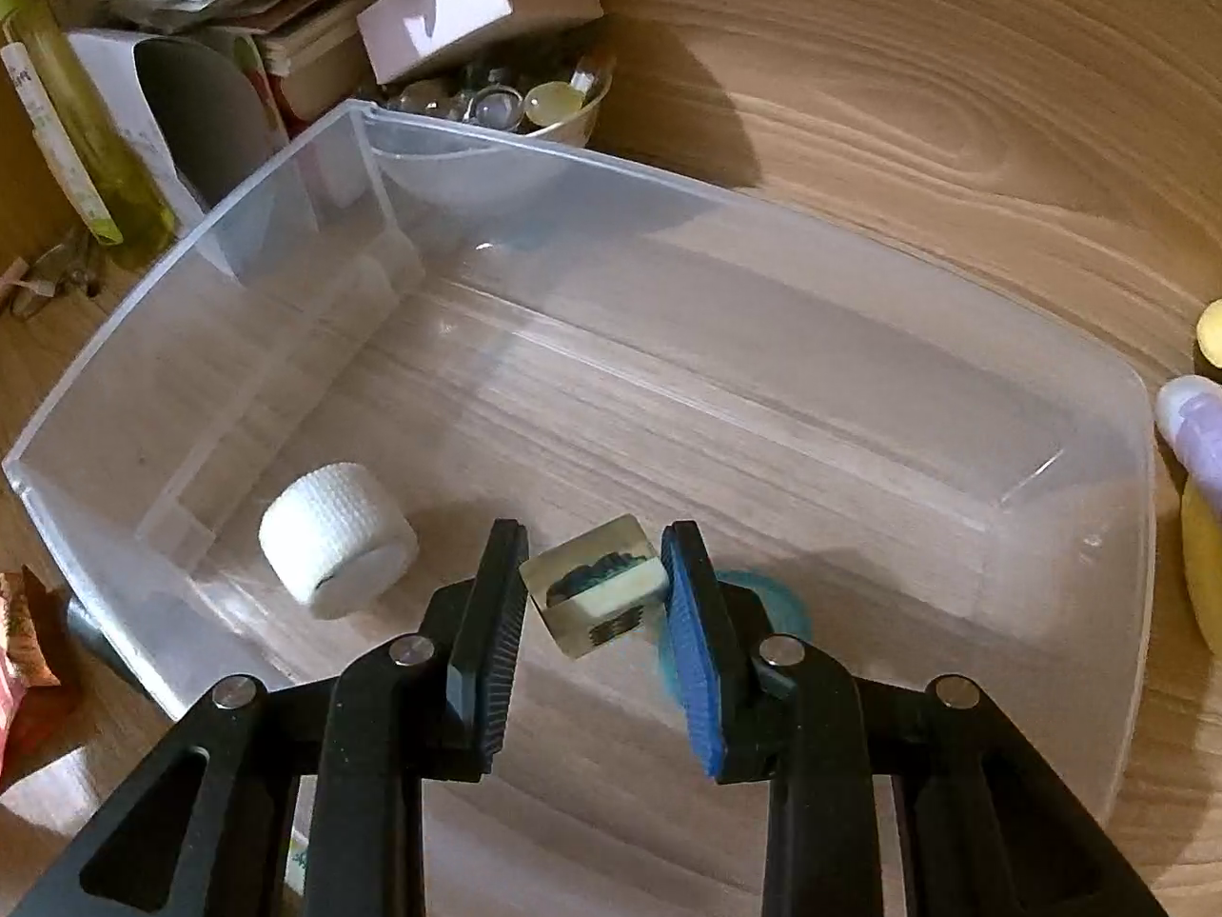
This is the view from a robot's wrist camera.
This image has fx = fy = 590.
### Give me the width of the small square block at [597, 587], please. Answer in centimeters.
Approximately 2.5 centimeters.

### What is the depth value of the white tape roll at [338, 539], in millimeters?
Roughly 127 millimeters from the viewpoint.

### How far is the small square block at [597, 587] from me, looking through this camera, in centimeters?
The small square block at [597, 587] sits about 11.1 centimeters away.

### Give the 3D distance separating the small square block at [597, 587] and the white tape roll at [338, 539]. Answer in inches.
The distance is about 2.5 inches.

